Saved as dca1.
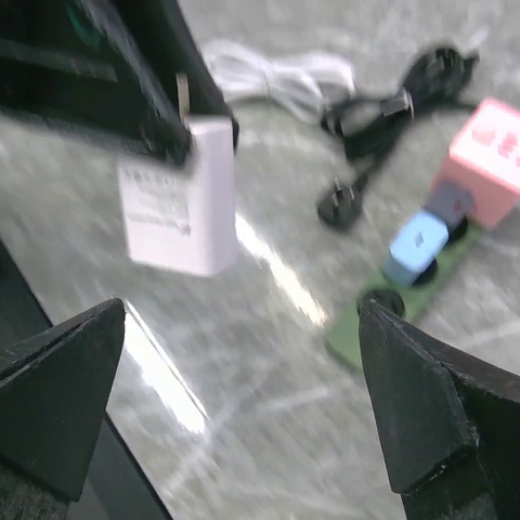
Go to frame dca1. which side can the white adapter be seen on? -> Left.
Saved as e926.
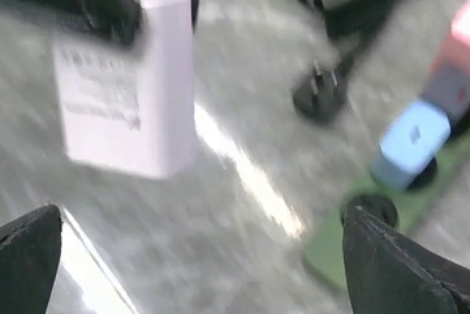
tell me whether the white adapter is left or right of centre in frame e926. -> Left.
